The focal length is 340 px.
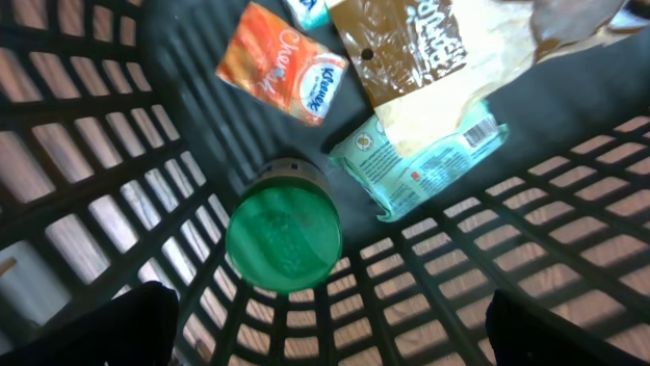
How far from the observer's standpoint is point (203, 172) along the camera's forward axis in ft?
0.816

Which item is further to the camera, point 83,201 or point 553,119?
point 553,119

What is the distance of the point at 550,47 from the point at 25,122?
0.279 meters

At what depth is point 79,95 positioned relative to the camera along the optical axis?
0.567 feet

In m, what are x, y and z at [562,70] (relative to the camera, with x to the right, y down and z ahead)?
(0.176, -0.084, 0.246)

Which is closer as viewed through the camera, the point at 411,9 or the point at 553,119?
the point at 411,9

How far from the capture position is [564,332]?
6.8cm

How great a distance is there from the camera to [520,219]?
0.675 feet

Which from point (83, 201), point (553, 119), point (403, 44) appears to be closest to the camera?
point (83, 201)

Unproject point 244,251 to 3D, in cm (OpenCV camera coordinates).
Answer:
(-4.0, 3.4, 17.0)

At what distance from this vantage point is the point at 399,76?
0.208m

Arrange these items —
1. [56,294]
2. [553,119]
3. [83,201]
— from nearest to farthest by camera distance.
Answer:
1. [56,294]
2. [83,201]
3. [553,119]

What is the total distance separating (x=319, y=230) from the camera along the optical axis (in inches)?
6.80

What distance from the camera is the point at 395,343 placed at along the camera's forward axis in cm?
16.4

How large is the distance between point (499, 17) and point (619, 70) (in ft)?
0.425

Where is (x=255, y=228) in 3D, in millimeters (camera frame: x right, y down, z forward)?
(-35, 23, 169)

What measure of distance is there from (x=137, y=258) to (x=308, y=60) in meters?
0.142

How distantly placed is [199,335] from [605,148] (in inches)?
11.27

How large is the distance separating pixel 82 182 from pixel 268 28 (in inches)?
5.04

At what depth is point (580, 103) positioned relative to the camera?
0.830ft

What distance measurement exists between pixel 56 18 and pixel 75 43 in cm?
1.4

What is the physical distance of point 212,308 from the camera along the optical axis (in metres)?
0.191

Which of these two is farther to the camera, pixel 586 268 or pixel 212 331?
pixel 212 331
